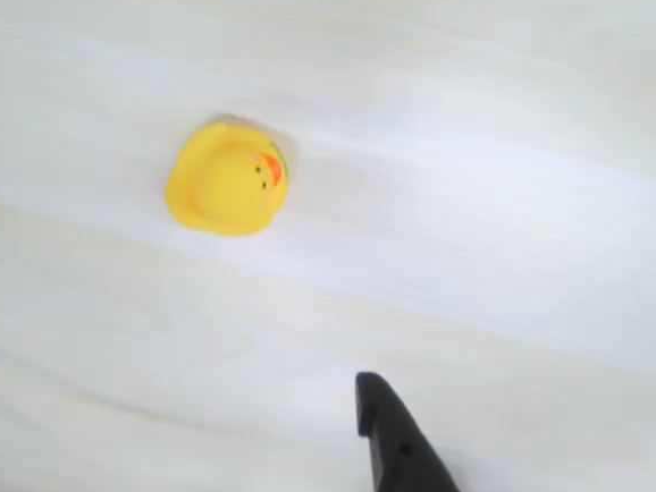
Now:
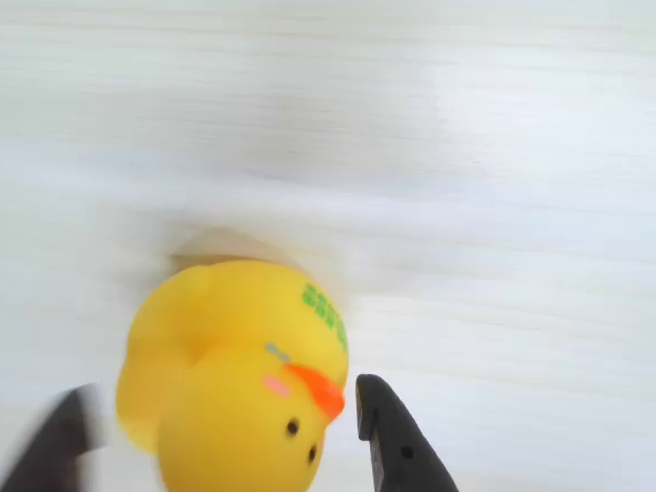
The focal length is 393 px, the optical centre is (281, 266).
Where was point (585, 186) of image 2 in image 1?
[421, 196]
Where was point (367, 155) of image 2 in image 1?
[306, 161]
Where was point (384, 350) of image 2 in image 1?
[302, 281]
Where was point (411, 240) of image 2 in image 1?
[325, 214]
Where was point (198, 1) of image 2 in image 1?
[226, 63]
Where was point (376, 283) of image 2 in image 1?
[303, 237]
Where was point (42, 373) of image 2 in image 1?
[82, 270]
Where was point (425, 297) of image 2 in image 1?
[330, 249]
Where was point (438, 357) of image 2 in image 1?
[334, 288]
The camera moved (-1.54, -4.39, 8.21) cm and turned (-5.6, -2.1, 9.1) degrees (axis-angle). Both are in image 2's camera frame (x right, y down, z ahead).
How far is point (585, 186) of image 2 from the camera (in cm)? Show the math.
Match in image 1: (421, 196)
Lens distortion: small
Without the rotation = (421, 196) rotated by (5.6, 2.1, -9.1) degrees = (425, 131)
Disparity in x = 425 - 585 = -160 px
Pixels from centre = 425 - 281 = 144 px
Depth = (focal length * move right - pixels from centre * move ahead) / disparity = (393 * (-1.54) - 144 * 8.21) / (-160) = (-605.22 - 1182.24) / (-160) = -1787.46 / (-160) = 11.2 cm
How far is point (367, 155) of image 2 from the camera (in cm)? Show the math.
Match in image 1: (306, 161)
Lens distortion: small
Without the rotation = (306, 161) rotated by (5.6, 2.1, -9.1) degrees = (301, 115)
Disparity in x = 301 - 367 = -66 px
Pixels from centre = 301 - 281 = 20 px
Depth = (focal length * move right - pixels from centre * move ahead) / disparity = (393 * (-1.54) - 20 * 8.21) / (-66) = (-605.22 - 164.2) / (-66) = -769.42 / (-66) = 11.7 cm
